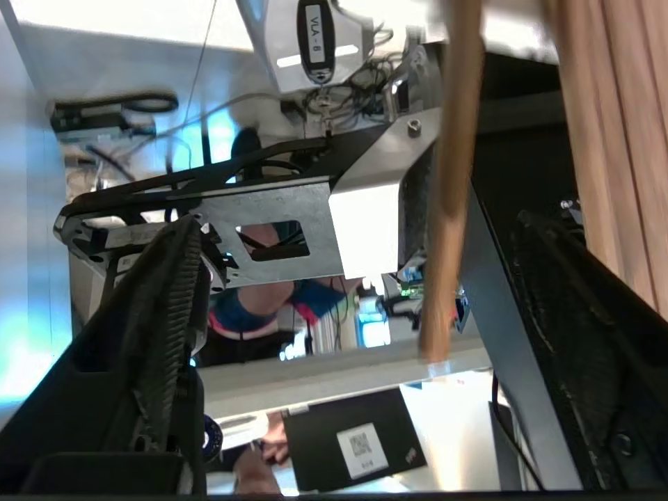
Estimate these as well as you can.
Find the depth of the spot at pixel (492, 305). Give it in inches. about 11.7 in
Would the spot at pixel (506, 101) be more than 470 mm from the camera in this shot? no
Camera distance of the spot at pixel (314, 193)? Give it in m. about 0.324 m
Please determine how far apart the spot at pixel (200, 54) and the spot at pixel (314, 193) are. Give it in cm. about 99.7 cm
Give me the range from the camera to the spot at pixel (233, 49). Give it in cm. about 114.2 cm
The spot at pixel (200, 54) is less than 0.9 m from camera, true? no
